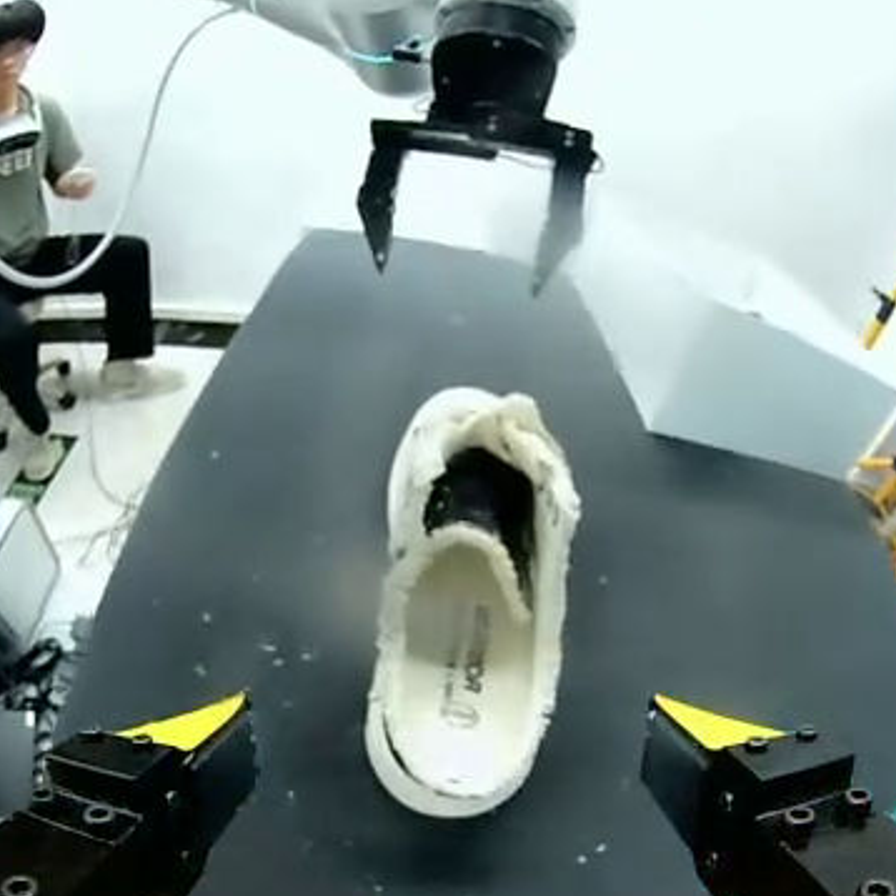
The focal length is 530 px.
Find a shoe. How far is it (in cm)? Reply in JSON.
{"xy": [484, 506], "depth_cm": 24.8}
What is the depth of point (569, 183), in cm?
25.4
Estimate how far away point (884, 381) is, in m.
0.399
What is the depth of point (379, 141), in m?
0.251
